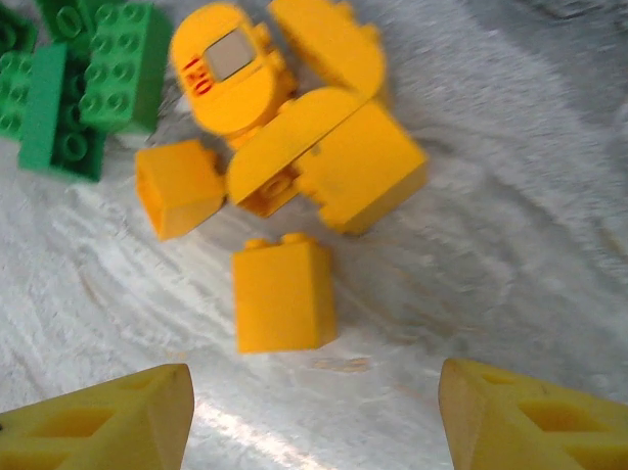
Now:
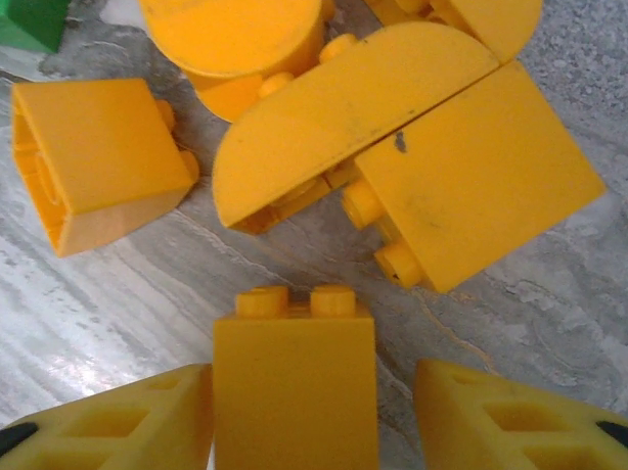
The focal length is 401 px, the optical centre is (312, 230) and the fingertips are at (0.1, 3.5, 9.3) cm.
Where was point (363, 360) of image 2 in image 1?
[303, 264]
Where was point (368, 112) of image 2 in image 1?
[299, 137]
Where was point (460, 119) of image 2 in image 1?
[346, 133]
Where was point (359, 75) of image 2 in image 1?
[294, 119]
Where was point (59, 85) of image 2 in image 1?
[157, 148]
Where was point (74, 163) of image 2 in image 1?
[164, 185]
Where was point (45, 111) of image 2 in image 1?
[150, 163]
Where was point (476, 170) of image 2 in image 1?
[356, 158]
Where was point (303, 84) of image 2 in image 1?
[267, 128]
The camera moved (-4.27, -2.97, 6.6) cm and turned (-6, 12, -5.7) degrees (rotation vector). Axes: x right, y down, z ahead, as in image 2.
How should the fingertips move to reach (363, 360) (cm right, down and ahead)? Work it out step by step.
Match in image 1: (303, 264)
Lens distortion: small
Without the rotation = (303, 264) rotated by (6, -12, 5.7) degrees = (216, 217)
Shift in x = 216 - 363 = -147 px
Pixels from centre = 216 - 312 = -96 px
Depth = (focal length · move right - pixels from centre · move ahead) / shift = (401 · (-4.27) - (-96) · 6.6) / (-147) = (-1712.27 - (-633.6)) / (-147) = -1078.67 / (-147) = 7.3 cm
Right of the camera = (x - centre x) · depth / focal length = (363 - 312) · 7.3 / 401 = 0.9 cm
Down from the camera = (y - centre y) · depth / focal length = (360 - 230) · 7.3 / 401 = 2.4 cm
Offset = (right, down, depth) - fingertips = (0.9, 2.4, 7.3) - (0.1, 3.5, 9.3) = (0.8, -1.1, -2.0) cm
Would the fingertips close on that exact spot? no
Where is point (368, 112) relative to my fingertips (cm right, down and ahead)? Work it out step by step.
Match in image 1: (299, 137)
Lens distortion: small
Without the rotation = (299, 137) rotated by (6, -12, 5.7) degrees = (224, 83)
Shift in x = 224 - 368 = -144 px
Pixels from centre = 224 - 312 = -88 px
Depth = (focal length · move right - pixels from centre · move ahead) / shift = (401 · (-4.27) - (-88) · 6.6) / (-144) = (-1712.27 - (-580.8)) / (-144) = -1131.47 / (-144) = 7.9 cm
Right of the camera = (x - centre x) · depth / focal length = (368 - 312) · 7.9 / 401 = 1.1 cm
Down from the camera = (y - centre y) · depth / focal length = (112 - 230) · 7.9 / 401 = -2.3 cm
Offset = (right, down, depth) - fingertips = (1.1, -2.3, 7.9) - (0.1, 3.5, 9.3) = (1.0, -5.8, -1.4) cm
Would the fingertips close on that exact spot? no
